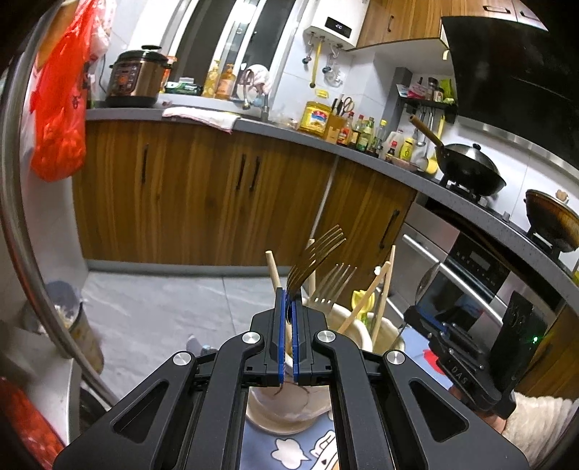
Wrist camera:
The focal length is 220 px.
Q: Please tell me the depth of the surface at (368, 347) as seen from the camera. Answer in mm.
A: 160 mm or so.
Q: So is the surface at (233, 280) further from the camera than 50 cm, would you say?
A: yes
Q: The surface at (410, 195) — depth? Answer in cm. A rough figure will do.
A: I'd estimate 65 cm.
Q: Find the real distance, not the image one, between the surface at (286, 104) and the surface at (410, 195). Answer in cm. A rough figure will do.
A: Straight line: 104 cm.
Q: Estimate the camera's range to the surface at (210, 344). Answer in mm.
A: It's roughly 787 mm from the lens.
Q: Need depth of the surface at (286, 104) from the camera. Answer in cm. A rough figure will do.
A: Roughly 125 cm from the viewpoint.
